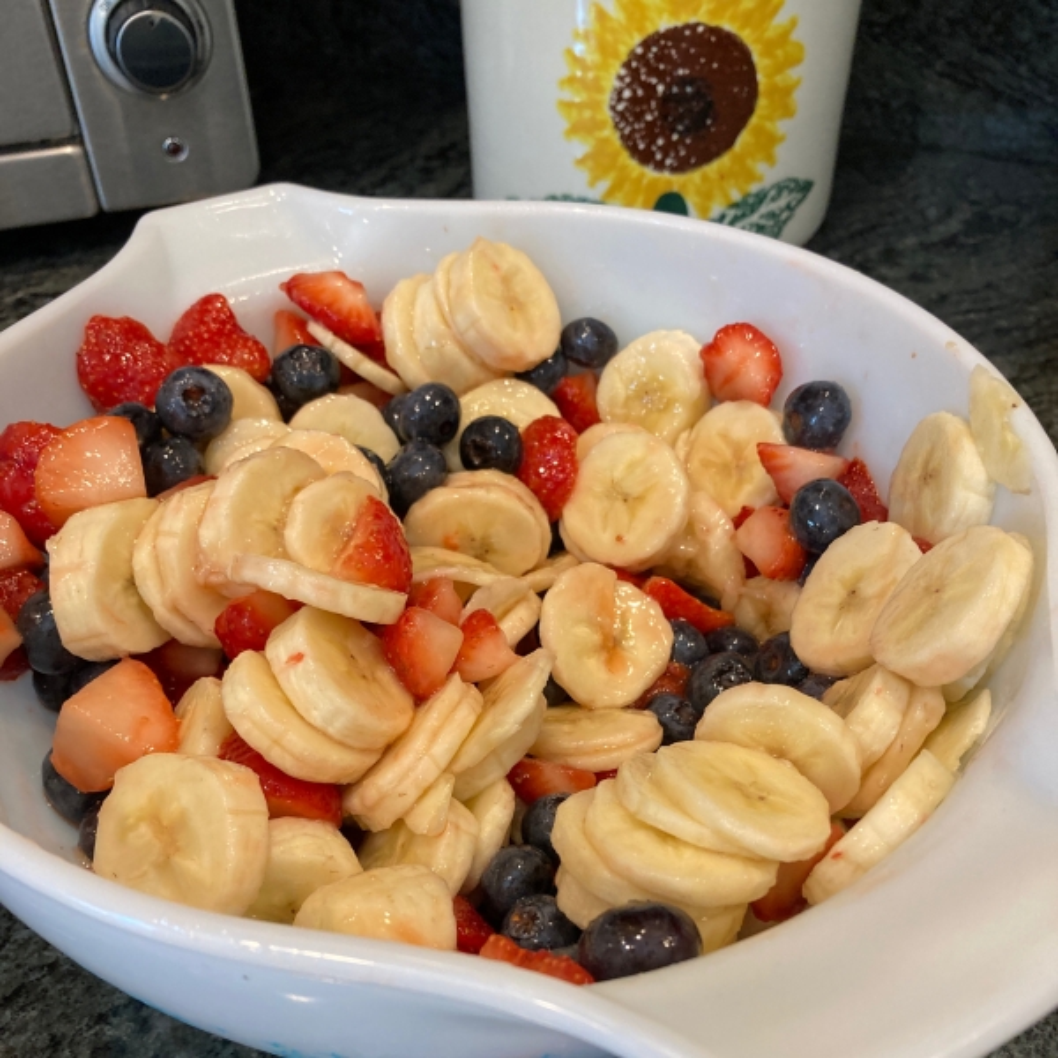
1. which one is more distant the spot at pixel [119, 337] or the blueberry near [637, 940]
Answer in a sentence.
It would be the spot at pixel [119, 337].
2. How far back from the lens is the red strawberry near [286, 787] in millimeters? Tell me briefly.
Depth: 298 millimetres.
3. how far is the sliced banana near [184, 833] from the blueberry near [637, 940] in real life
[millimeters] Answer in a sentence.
It's about 80 millimetres.
